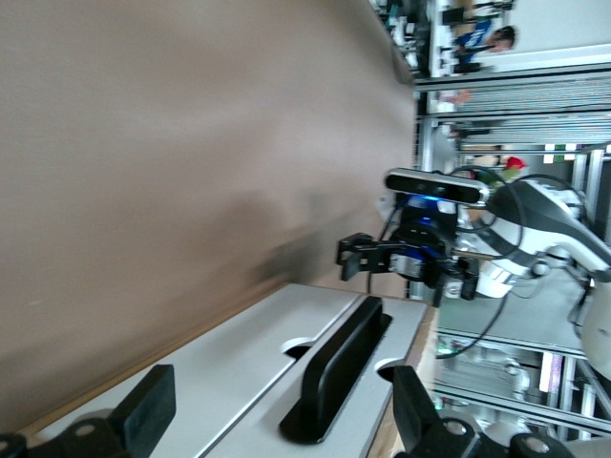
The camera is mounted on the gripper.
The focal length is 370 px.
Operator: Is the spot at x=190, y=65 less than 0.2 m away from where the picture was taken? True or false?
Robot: false
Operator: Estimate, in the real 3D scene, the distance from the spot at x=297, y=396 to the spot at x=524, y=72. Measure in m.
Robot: ~1.348 m
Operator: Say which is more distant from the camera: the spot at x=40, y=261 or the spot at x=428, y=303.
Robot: the spot at x=428, y=303
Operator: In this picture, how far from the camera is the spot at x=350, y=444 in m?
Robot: 0.210 m from the camera.
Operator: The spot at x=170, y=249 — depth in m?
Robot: Somewhere near 0.326 m.
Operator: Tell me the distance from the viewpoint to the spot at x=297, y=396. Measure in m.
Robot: It's roughly 0.259 m from the lens.
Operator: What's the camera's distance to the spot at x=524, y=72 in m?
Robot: I'd say 1.202 m.
